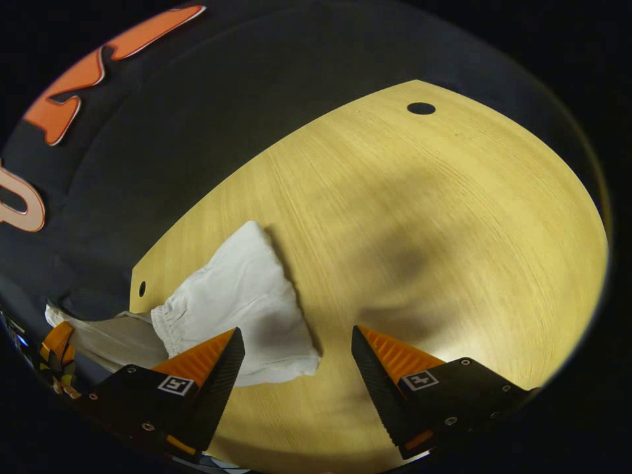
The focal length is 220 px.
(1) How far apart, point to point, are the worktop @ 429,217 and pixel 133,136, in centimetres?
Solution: 49.3 cm.
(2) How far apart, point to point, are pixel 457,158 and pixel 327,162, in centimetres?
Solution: 20.6 cm.
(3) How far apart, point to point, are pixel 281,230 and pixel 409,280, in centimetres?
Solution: 19.4 cm.
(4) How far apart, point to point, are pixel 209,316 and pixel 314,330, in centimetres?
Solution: 15.7 cm.
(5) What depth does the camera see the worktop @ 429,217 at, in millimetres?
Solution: 216 mm.
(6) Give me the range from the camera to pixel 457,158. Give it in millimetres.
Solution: 224 mm.
